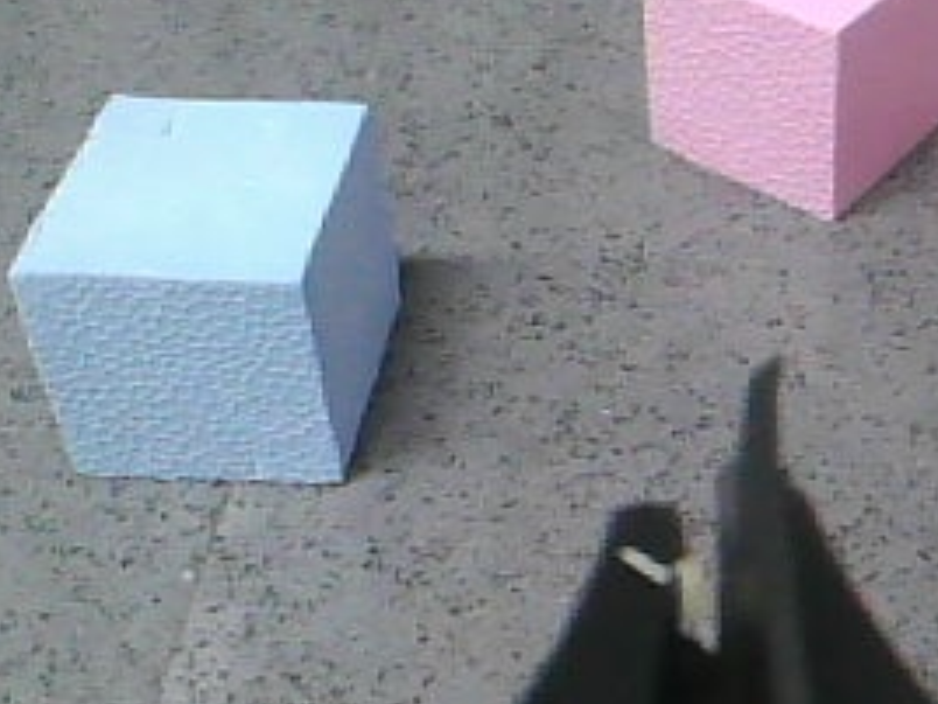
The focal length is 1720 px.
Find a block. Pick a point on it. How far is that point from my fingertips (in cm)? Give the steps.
Where the fingertips would meet: pixel (726, 632), depth ≈ 11.7 cm
Block: pixel (208, 267), depth ≈ 34.3 cm
Ahead = object depth - fingertip depth = 34.3 - 11.7 = 22.6 cm
Right of the fingertips ≈ -9.7 cm
Down from the fingertips ≈ -1.0 cm
Total distance = √(ahead² + right² + down²) = √(22.6² + (-9.7)² + (-1.0)²) = 24.6 cm
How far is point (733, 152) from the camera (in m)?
0.450
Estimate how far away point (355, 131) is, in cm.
37.9
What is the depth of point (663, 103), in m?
0.458
